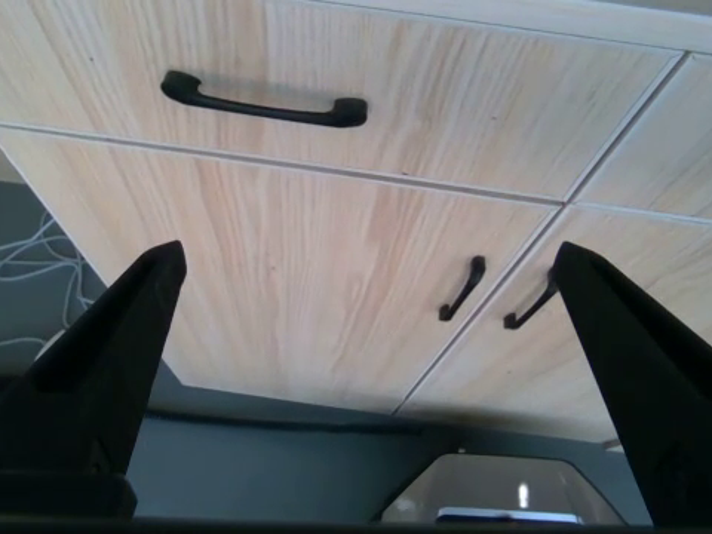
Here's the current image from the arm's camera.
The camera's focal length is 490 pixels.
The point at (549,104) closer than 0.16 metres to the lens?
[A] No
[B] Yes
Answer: [A] No
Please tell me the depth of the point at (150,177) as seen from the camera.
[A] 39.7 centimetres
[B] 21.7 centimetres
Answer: [A] 39.7 centimetres
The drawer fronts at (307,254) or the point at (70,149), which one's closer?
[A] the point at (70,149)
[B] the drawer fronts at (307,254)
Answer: [A] the point at (70,149)
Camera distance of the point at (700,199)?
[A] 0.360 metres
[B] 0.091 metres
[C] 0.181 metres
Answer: [A] 0.360 metres
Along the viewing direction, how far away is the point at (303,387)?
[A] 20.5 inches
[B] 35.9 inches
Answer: [B] 35.9 inches
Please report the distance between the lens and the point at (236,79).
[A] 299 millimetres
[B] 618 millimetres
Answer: [A] 299 millimetres
